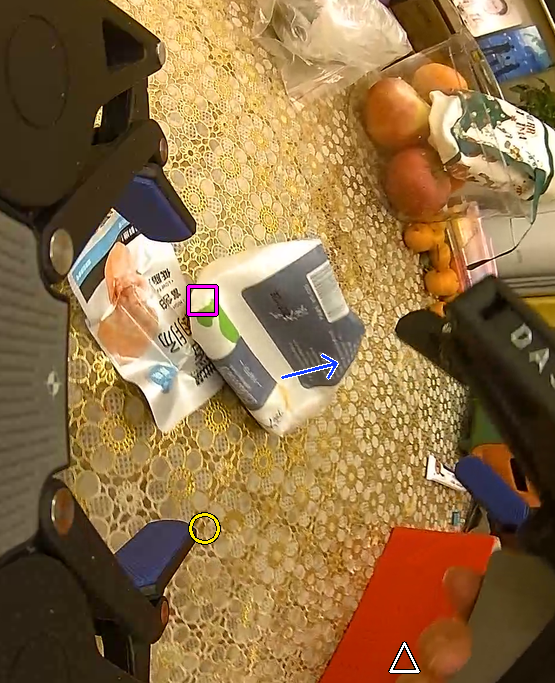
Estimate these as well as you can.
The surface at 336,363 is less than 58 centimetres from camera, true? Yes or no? Yes.
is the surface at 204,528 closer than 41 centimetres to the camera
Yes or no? Yes.
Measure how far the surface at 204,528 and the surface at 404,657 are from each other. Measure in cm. 21.3
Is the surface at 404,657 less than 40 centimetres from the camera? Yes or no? Yes.
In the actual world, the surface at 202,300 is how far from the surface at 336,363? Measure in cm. 9.3
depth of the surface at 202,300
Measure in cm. 21.0
